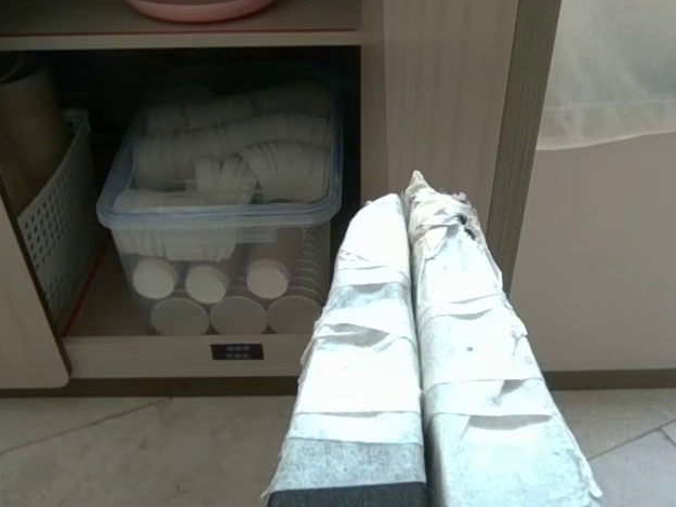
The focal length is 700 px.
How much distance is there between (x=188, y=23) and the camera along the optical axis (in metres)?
0.783

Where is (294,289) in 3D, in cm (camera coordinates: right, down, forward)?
(-5.6, 4.8, 92.3)

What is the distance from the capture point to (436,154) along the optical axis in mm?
597

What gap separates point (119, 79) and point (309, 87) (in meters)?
0.322

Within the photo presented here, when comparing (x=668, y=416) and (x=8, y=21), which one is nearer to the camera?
(x=8, y=21)

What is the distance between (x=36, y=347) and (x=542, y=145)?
678 millimetres

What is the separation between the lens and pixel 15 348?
0.913m

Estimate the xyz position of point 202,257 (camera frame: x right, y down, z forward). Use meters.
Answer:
(-0.171, 0.006, 0.890)

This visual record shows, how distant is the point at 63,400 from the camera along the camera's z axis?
100.4cm

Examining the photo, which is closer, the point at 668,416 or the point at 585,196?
the point at 585,196

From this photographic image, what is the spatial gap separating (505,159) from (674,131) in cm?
25.6

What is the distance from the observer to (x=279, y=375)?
0.969m

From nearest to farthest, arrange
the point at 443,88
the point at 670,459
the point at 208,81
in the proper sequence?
the point at 443,88
the point at 670,459
the point at 208,81

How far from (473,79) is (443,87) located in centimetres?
2.6

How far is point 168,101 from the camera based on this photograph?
3.521 feet

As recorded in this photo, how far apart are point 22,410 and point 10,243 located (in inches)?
12.23

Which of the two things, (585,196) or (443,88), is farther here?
(585,196)

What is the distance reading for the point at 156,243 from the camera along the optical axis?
0.874m

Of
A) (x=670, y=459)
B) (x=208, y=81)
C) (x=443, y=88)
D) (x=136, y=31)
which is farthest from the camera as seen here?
(x=208, y=81)

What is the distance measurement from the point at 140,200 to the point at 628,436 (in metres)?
0.719

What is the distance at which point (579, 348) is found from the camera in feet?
3.157

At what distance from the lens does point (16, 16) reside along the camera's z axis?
83.2cm

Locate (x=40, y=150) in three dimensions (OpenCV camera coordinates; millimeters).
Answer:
(-434, -150, 1020)
